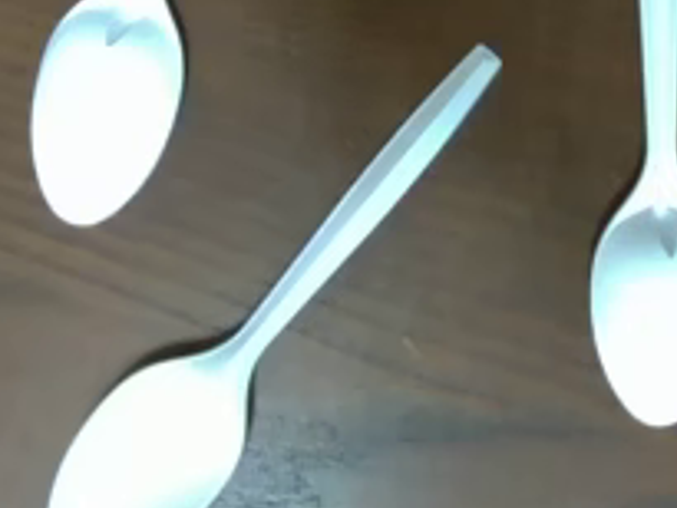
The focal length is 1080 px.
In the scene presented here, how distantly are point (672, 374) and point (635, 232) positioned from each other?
39 millimetres

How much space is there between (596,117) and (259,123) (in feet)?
0.288

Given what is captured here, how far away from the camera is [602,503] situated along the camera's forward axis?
0.928ft

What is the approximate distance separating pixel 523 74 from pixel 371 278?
0.218 feet

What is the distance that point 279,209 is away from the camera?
0.925 ft

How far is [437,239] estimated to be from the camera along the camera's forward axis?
0.920 ft

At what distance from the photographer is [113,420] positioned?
0.940ft

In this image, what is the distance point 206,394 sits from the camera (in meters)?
0.284

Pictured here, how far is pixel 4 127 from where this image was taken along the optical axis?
0.932ft

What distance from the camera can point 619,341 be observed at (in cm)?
27.8

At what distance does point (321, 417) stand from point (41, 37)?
12.3 cm

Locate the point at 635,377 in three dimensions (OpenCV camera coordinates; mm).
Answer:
(79, 33, 279)

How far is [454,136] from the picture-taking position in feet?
0.914

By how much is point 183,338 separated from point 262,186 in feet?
0.148

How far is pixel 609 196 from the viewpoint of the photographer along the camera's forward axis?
10.92 inches

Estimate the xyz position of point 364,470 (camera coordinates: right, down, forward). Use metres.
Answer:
(0.008, 0.057, 0.285)

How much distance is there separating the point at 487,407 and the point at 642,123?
0.085m

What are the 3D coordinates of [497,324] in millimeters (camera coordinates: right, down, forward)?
(42, 19, 281)
